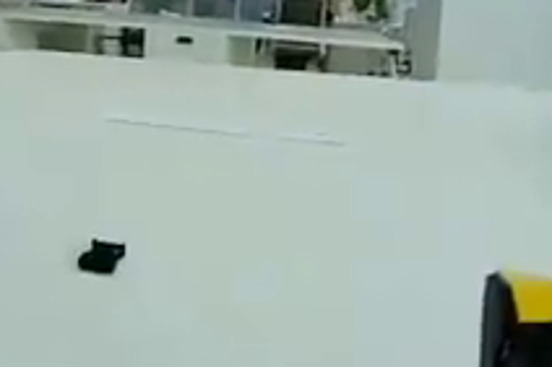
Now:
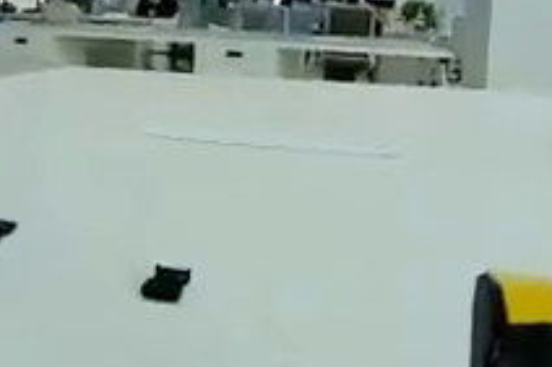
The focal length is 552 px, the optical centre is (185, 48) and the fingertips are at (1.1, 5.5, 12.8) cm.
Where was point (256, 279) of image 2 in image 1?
[203, 261]
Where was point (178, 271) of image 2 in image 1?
[113, 245]
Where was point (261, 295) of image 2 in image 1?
[209, 277]
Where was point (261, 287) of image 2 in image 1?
[209, 269]
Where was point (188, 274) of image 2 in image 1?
[123, 248]
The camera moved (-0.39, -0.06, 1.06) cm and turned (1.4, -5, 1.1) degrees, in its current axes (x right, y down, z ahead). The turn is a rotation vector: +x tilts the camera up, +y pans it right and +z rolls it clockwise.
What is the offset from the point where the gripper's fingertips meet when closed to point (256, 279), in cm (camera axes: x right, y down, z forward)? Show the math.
Match in image 1: (203, 261)
Lens distortion: too large to triangulate
Depth by eye ~ 28.8 cm
Right of the camera ~ 4.0 cm
Down from the camera ~ 13.0 cm
Offset = (right, down, depth) - fingertips = (4.0, 13.0, 28.8) - (1.1, 5.5, 12.8) = (2.9, 7.5, 16.0) cm
Between the fingers? no
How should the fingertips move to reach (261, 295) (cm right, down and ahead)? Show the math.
Match in image 1: (209, 277)
Lens distortion: too large to triangulate
Depth by eye ~ 27.0 cm
Right of the camera ~ 4.1 cm
Down from the camera ~ 13.1 cm
Offset = (right, down, depth) - fingertips = (4.1, 13.1, 27.0) - (1.1, 5.5, 12.8) = (3.0, 7.6, 14.2) cm
Between the fingers? no
